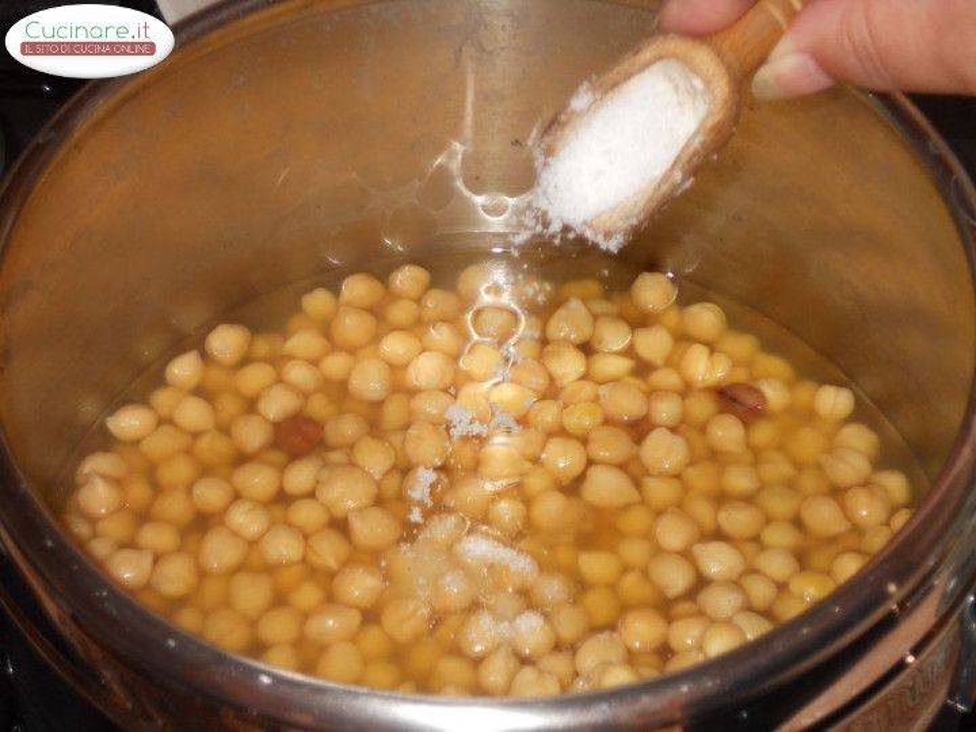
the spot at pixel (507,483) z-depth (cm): 40.0
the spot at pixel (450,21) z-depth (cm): 40.0
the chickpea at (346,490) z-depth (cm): 39.1
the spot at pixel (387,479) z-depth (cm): 39.9
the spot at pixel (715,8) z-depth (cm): 34.7
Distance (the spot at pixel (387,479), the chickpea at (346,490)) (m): 0.012
